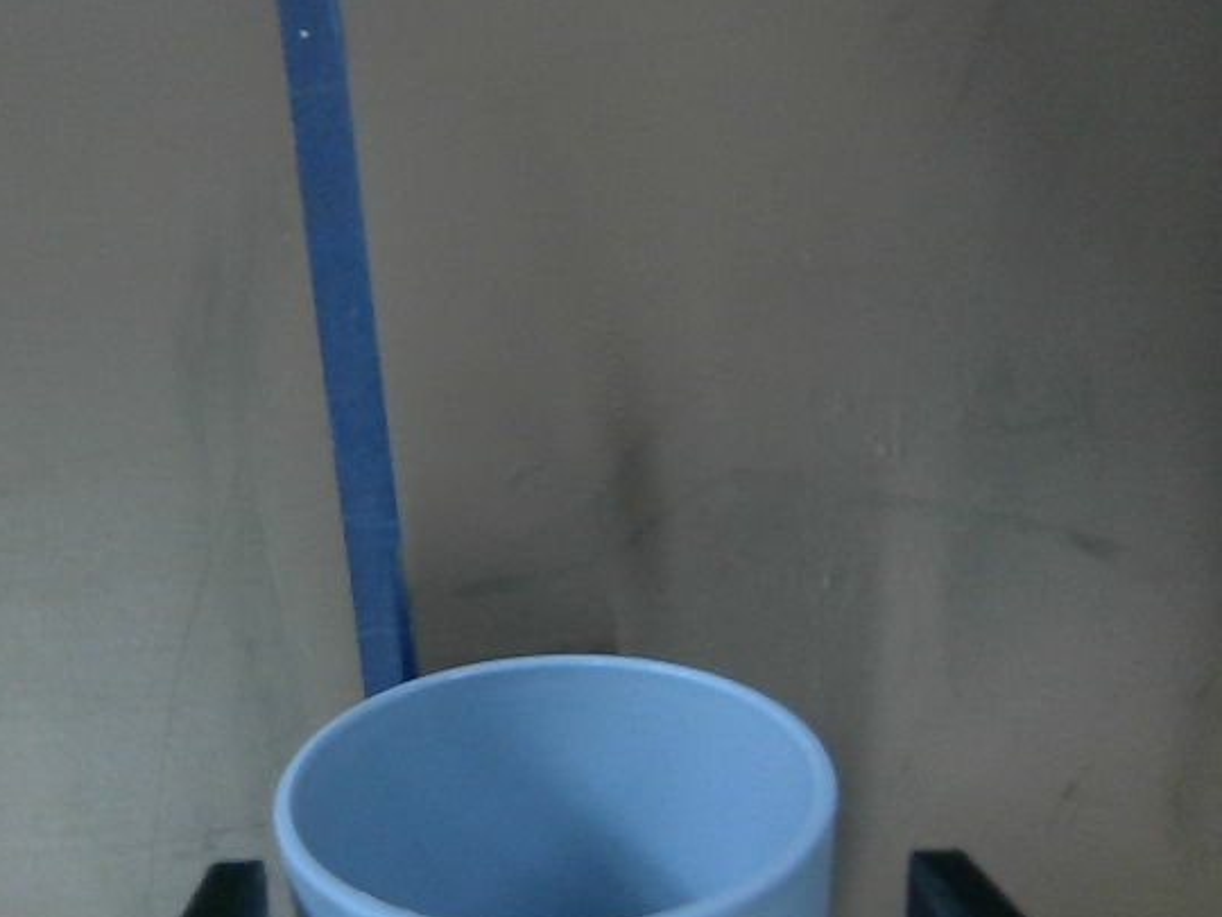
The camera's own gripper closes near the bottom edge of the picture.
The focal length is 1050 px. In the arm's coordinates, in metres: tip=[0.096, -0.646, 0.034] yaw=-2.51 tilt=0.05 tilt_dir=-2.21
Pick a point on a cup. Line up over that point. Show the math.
Cup: at (535, 820)
Where the gripper would land: (580, 880)
Gap right in the picture ~ -0.005 m
Gap up in the picture ~ 0.001 m
Picture right, in the arm's axes = (cos(yaw), sin(yaw)) = (cos(-2.51), sin(-2.51)) = (-0.807, -0.590)
Picture up, in the arm's axes = (-sin(yaw), cos(yaw)) = (0.590, -0.807)
Move = gap right * picture right + gap up * picture up = -0.005 * (-0.807, -0.590) + 0.001 * (0.590, -0.807) = (0.005, 0.002) m
Target = tip + move = (0.096, -0.646) + (0.005, 0.002) = (0.101, -0.644) m
Distance to move = sqrt(0.005**2 + 0.002**2) = 0.005 m
Lined up already (within 0.02 m)? 0.005 < 0.02, so yes
